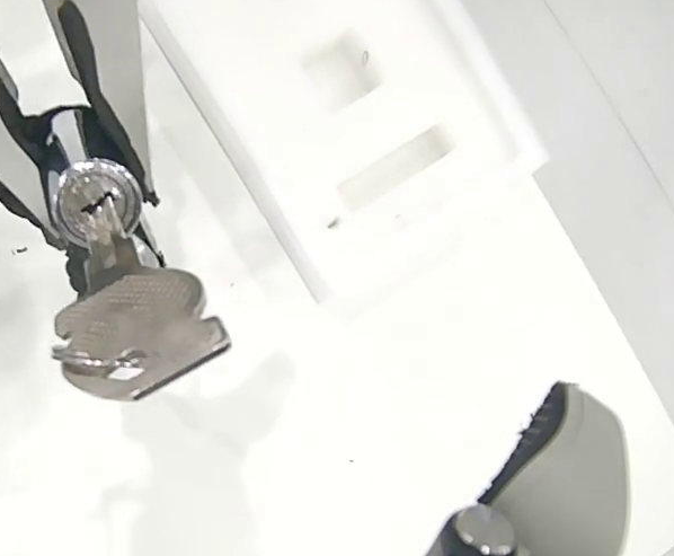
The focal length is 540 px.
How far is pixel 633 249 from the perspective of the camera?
127.2cm

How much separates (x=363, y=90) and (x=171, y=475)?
0.336 m

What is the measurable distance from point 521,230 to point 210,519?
0.359 metres

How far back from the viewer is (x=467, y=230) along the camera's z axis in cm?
49.7

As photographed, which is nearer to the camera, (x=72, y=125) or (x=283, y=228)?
(x=72, y=125)

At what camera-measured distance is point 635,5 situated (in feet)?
4.428

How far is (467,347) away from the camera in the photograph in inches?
18.96

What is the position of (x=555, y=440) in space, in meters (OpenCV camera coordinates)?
(0.033, 0.025, 0.086)

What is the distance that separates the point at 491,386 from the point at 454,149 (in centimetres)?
19.5

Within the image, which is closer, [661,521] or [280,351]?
[280,351]

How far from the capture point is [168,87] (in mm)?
436

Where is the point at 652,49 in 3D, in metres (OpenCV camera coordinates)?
(0.657, -0.478, 1.347)

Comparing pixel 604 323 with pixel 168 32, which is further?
pixel 604 323

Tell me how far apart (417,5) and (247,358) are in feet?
0.991

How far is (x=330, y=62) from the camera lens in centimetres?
45.0

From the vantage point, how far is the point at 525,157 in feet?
1.556

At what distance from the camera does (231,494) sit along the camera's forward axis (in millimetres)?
406

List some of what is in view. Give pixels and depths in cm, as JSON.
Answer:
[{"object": "foam tray", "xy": [452, 70], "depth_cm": 47.0}]
